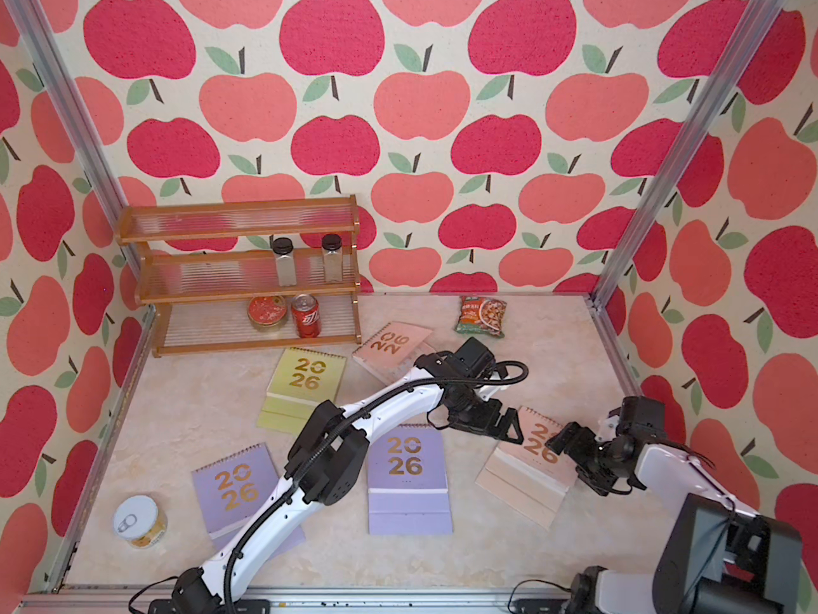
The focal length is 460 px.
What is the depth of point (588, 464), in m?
0.796
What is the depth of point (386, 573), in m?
0.806
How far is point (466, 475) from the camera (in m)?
0.916
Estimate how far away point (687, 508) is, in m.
0.469
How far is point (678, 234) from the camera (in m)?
0.980
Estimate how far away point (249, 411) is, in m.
1.010
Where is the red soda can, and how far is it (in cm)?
(305, 305), 104.7 cm
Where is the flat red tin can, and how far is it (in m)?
(266, 312), 1.128 m
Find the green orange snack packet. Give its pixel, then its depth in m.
(475, 315), 1.159 m
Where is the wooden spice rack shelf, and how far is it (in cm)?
(270, 274), 100.8 cm
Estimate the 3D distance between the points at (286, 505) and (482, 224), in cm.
79.5
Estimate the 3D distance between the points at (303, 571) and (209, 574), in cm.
20.0
